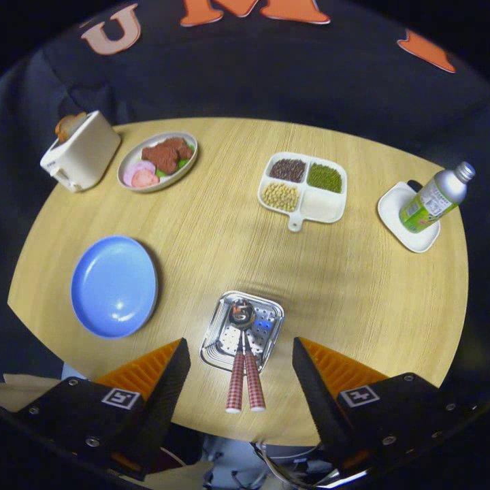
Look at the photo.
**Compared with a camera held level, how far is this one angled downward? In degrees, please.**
68

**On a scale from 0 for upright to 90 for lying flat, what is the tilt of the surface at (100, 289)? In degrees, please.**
86

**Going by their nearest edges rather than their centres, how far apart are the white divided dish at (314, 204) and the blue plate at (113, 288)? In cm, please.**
21.8

